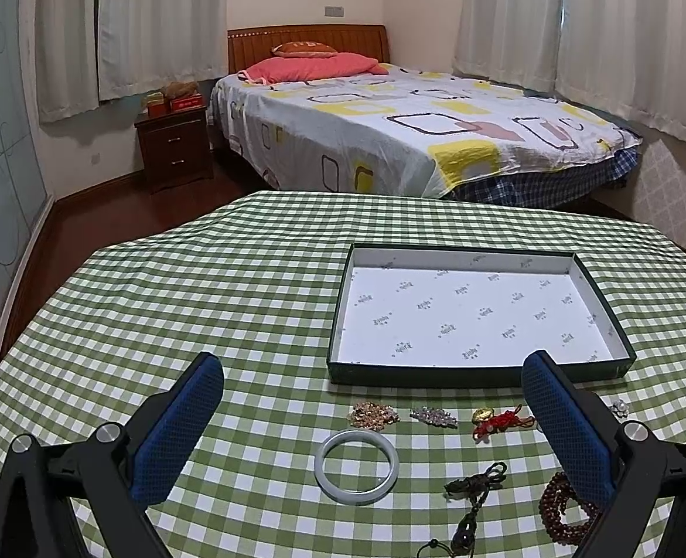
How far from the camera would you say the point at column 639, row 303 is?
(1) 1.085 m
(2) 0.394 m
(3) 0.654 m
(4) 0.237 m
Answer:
2
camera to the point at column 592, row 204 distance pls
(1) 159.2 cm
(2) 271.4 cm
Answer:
1
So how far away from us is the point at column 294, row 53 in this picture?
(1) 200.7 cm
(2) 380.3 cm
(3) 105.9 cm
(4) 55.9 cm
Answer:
1
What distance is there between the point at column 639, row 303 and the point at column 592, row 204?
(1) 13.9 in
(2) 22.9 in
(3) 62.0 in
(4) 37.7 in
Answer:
3
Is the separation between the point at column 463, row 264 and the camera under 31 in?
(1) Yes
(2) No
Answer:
1
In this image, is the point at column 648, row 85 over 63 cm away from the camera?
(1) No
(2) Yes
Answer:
2
